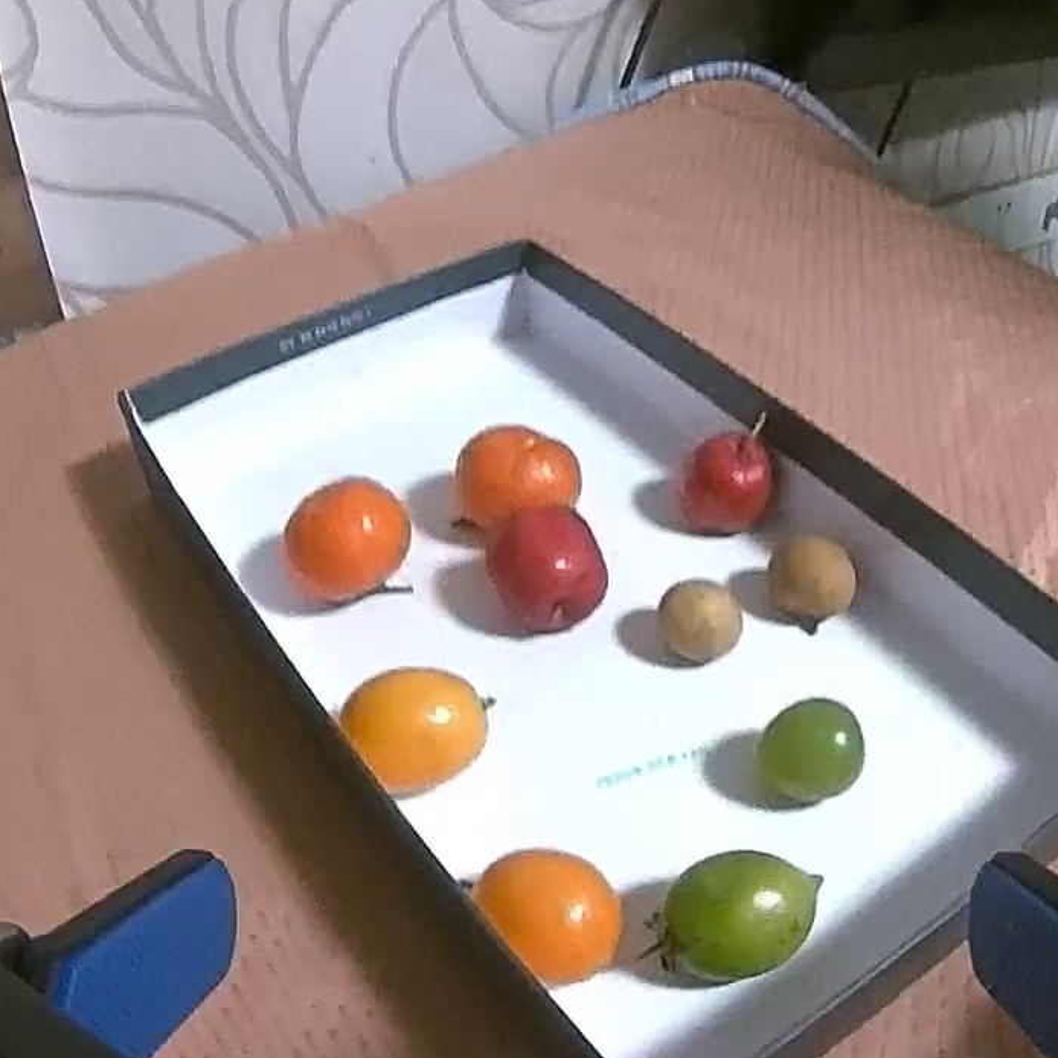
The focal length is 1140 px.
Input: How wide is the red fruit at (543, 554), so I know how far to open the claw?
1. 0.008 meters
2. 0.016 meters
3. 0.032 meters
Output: 3
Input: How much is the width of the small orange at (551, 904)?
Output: 0.034 meters.
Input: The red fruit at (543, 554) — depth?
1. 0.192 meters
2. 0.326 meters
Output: 2
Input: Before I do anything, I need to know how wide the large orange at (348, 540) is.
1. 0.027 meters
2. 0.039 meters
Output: 2
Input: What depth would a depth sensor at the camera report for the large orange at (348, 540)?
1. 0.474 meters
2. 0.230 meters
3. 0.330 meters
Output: 3
